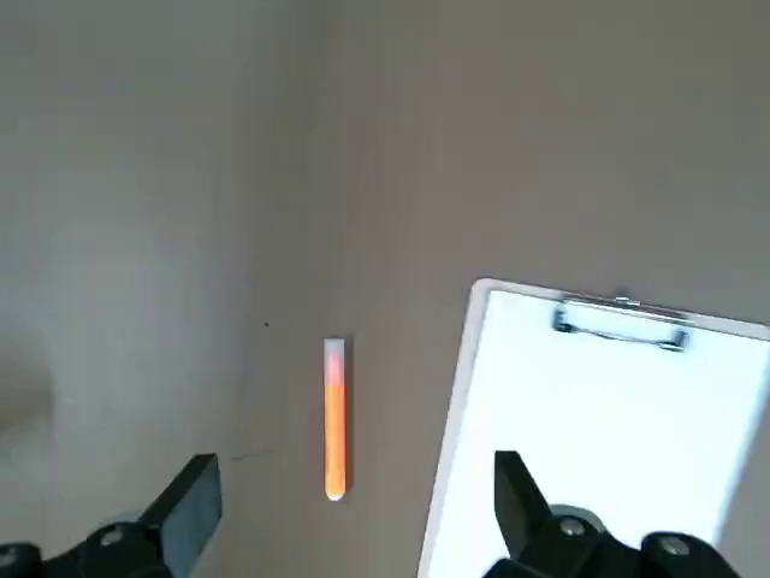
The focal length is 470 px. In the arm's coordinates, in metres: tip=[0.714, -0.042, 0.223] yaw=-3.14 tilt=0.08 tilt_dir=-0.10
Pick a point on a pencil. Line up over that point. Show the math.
Pencil: pixel (333, 418)
Where the gripper would land: (399, 330)
Error right in the image ~ -0.053 m
Error up in the image ~ -0.071 m
Image right, in the arm's axes = (cos(yaw), sin(yaw)) = (cos(-3.14), sin(-3.14)) = (-1.000, -0.002)
Image up, in the arm's axes = (-sin(yaw), cos(yaw)) = (0.002, -1.000)
Move = error right * image right + error up * image up = -0.053 * (-1.000, -0.002) + (-0.071) * (0.002, -1.000) = (0.053, 0.071) m
Target = tip + move = (0.714, -0.042) + (0.053, 0.071) = (0.767, 0.029) m
Distance to move = sqrt(0.053**2 + 0.071**2) = 0.089 m
Lined up before moving (within 0.02 m)? 0.089 >= 0.02, so no
